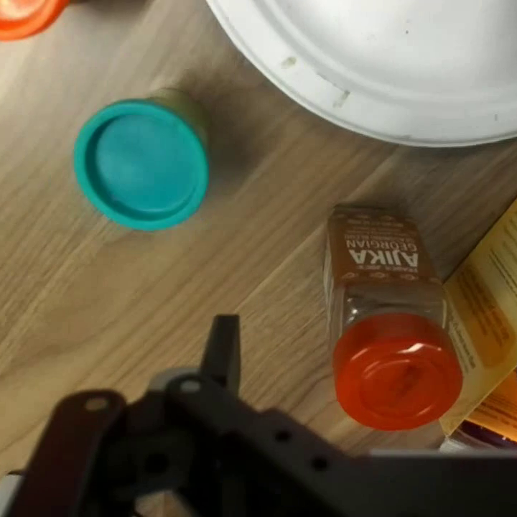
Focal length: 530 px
Q1. In photo terms, if a rope tied to the upright Ajika bottle at pixel (385, 248) is pulled leftwards, does the upright Ajika bottle at pixel (385, 248) move away from the centre or toward the centre?
A1. toward the centre

Q2. If a grasp were aimed at the exact centre of this view, on which side of the teal-lidded container at pixel (143, 164) would the gripper close, left or right?
A2. right

